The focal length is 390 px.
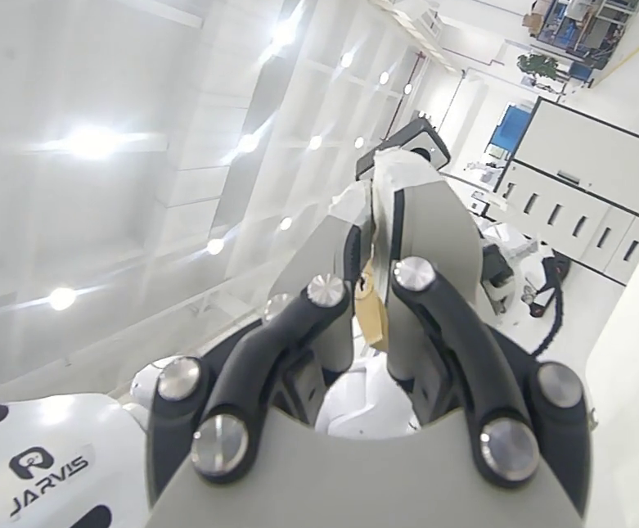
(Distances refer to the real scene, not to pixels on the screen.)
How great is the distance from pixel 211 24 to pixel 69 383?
3.85 m

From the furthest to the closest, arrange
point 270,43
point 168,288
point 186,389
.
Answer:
point 168,288, point 270,43, point 186,389

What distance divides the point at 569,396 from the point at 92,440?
49.6cm

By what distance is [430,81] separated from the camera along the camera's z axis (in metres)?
6.30

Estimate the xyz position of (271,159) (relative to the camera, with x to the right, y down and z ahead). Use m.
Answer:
(-0.613, -1.387, 5.123)

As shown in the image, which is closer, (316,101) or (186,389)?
(186,389)

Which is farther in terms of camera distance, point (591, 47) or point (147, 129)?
point (591, 47)

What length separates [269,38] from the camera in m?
3.80

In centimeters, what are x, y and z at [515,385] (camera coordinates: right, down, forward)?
(3.4, 2.1, 7.0)

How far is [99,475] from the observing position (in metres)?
0.42

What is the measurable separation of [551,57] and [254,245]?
543.1 centimetres

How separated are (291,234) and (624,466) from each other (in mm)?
6050

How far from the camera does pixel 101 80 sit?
2922 mm

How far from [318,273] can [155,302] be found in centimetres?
510.3

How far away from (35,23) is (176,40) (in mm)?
1086

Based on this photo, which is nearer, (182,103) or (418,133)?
(418,133)

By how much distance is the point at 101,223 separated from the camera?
12.151 feet

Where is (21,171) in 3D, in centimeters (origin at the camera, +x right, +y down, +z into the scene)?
(-221.9, -66.7, 290.9)

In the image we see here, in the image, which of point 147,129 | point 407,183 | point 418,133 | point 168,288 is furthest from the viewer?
point 168,288

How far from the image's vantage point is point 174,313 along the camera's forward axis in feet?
16.74

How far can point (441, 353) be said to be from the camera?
0.260ft

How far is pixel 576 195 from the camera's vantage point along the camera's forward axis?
2155mm

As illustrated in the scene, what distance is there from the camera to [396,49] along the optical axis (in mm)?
6087
